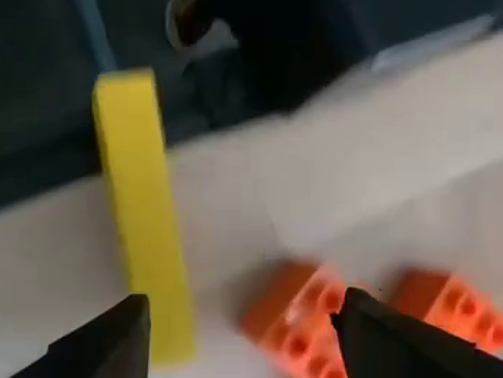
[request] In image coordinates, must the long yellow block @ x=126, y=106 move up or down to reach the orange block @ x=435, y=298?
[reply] down
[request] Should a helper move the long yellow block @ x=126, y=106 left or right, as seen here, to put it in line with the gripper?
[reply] right
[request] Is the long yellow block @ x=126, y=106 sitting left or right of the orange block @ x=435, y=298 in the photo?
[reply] left
